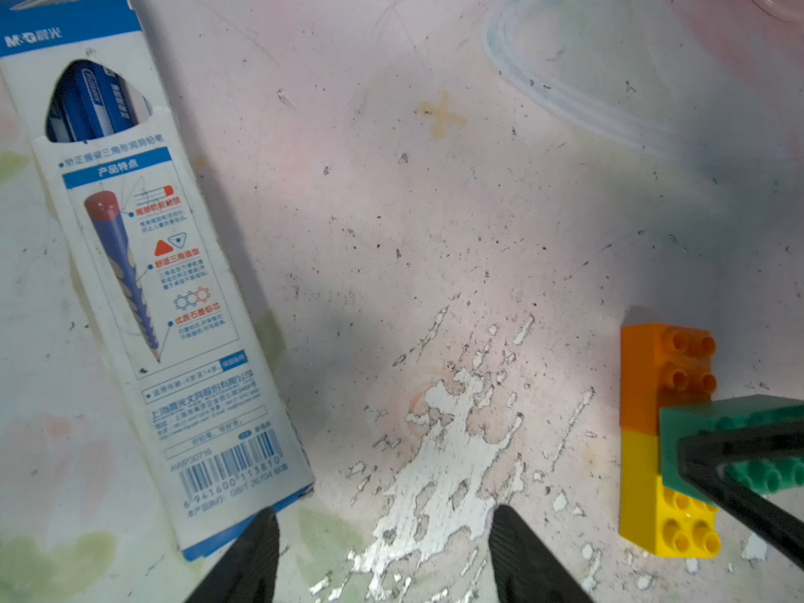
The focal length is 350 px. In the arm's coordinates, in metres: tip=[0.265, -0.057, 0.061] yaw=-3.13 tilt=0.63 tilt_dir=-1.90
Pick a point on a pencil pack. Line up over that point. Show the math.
Pencil pack: at (225, 457)
Where the gripper would land: (356, 457)
Offset right in the picture ≈ -0.048 m
Offset up in the picture ≈ 0.007 m
Picture right, in the arm's axes = (cos(yaw), sin(yaw)) = (cos(-3.13), sin(-3.13)) = (-1.000, -0.012)
Picture up, in the arm's axes = (-sin(yaw), cos(yaw)) = (0.012, -1.000)
Move = offset right × picture right + offset up × picture up = -0.048 × (-1.000, -0.012) + 0.007 × (0.012, -1.000) = (0.048, -0.006) m
Goal = tip + move = (0.265, -0.057) + (0.048, -0.006) = (0.313, -0.063) m
Length of the move = √(0.048² + (-0.006)²) = 0.048 m
Lined up before moving (within 0.02 m)? 0.048 ≥ 0.02, so no
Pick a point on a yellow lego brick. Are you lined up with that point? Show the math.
Yellow lego brick: at (667, 521)
Where the gripper would land: (356, 457)
Offset right in the picture ≈ 0.135 m
Offset up in the picture ≈ -0.029 m
Picture right, in the arm's axes = (cos(yaw), sin(yaw)) = (cos(-3.13), sin(-3.13)) = (-1.000, -0.012)
Picture up, in the arm's axes = (-sin(yaw), cos(yaw)) = (0.012, -1.000)
Move = offset right × picture right + offset up × picture up = 0.135 × (-1.000, -0.012) + (-0.029) × (0.012, -1.000) = (-0.135, 0.027) m
Goal = tip + move = (0.265, -0.057) + (-0.135, 0.027) = (0.130, -0.030) m
Length of the move = √((-0.135)² + 0.027²) = 0.138 m
Lined up (within 0.02 m)? 0.138 ≥ 0.02, so no
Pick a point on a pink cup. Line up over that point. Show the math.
Pink cup: at (791, 1)
Where the gripper would land: (356, 457)
Offset right in the picture ≈ 0.265 m
Offset up in the picture ≈ 0.241 m
Picture right, in the arm's axes = (cos(yaw), sin(yaw)) = (cos(-3.13), sin(-3.13)) = (-1.000, -0.012)
Picture up, in the arm's axes = (-sin(yaw), cos(yaw)) = (0.012, -1.000)
Move = offset right × picture right + offset up × picture up = 0.265 × (-1.000, -0.012) + 0.241 × (0.012, -1.000) = (-0.262, -0.244) m
Goal = tip + move = (0.265, -0.057) + (-0.262, -0.244) = (0.003, -0.301) m
Length of the move = √((-0.262)² + (-0.244)²) = 0.358 m
Lined up before moving (within 0.02 m)? 0.358 ≥ 0.02, so no
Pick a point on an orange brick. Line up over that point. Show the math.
Orange brick: at (667, 377)
Where the gripper would land: (356, 457)
Offset right in the picture ≈ 0.136 m
Offset up in the picture ≈ 0.029 m
Picture right, in the arm's axes = (cos(yaw), sin(yaw)) = (cos(-3.13), sin(-3.13)) = (-1.000, -0.012)
Picture up, in the arm's axes = (-sin(yaw), cos(yaw)) = (0.012, -1.000)
Move = offset right × picture right + offset up × picture up = 0.136 × (-1.000, -0.012) + 0.029 × (0.012, -1.000) = (-0.136, -0.031) m
Goal = tip + move = (0.265, -0.057) + (-0.136, -0.031) = (0.129, -0.088) m
Length of the move = √((-0.136)² + (-0.031)²) = 0.139 m
Lined up before moving (within 0.02 m)? 0.139 ≥ 0.02, so no
